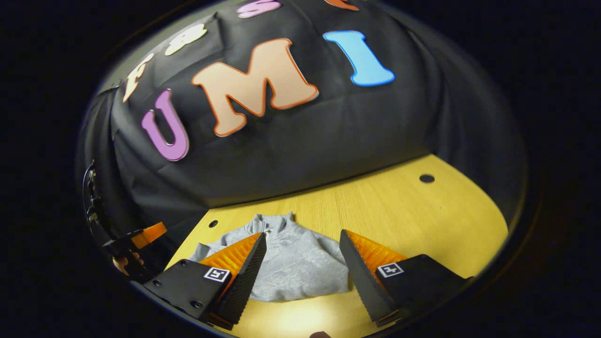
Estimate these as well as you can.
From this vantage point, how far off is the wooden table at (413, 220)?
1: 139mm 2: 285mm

2

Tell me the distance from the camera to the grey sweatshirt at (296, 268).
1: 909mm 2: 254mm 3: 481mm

2

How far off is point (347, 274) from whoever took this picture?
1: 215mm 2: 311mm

1

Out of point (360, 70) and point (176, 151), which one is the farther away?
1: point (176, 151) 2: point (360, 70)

1

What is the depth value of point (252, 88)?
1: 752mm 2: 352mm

2

